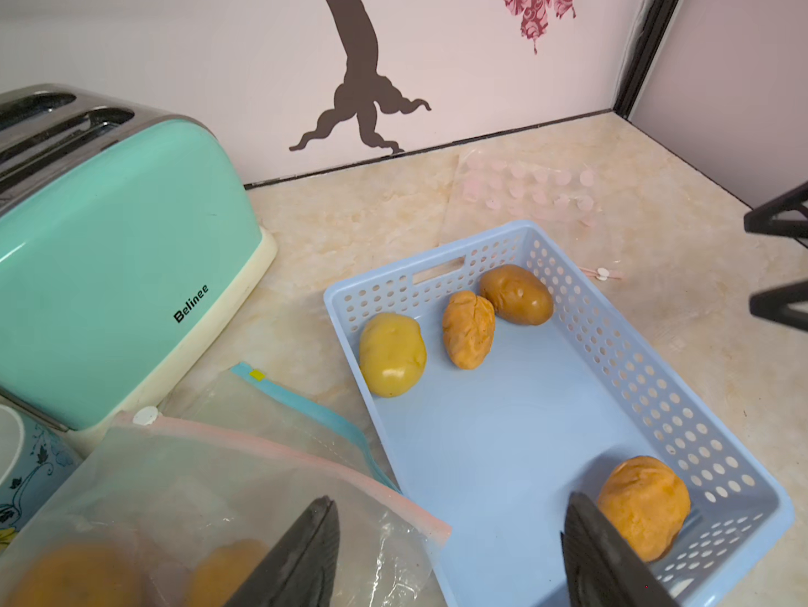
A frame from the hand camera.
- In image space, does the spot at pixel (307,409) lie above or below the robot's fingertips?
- The spot at pixel (307,409) appears above the robot's fingertips in the photo.
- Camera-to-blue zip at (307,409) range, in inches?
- Approximately 14.1 inches.
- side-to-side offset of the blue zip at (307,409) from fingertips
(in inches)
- Around 5.2 inches to the left.
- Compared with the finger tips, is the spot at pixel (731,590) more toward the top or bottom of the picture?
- The spot at pixel (731,590) is closer to the bottom edge than the finger tips.
